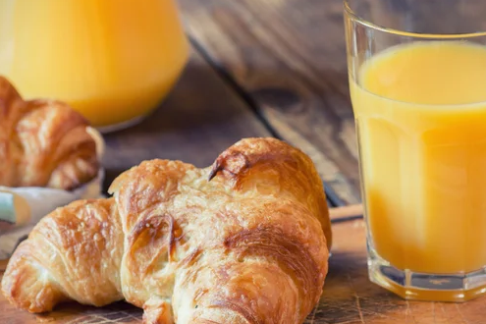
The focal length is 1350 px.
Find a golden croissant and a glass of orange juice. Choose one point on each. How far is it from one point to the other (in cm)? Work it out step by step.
Golden croissant: at (193, 253), depth ≈ 52.6 cm
Glass of orange juice: at (442, 124), depth ≈ 53.2 cm
Offset across the image ≈ 11.0 cm
Depth offset = 53.2 - 52.6 = 0.6 cm
Straight-line distance = √(offset across the image² + depth offset²) = √(11.0² + 0.6²) = 11.0 cm
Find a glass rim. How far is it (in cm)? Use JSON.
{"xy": [458, 35], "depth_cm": 51.5}
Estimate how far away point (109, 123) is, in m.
0.727
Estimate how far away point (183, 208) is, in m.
0.539
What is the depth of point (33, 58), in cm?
68.9
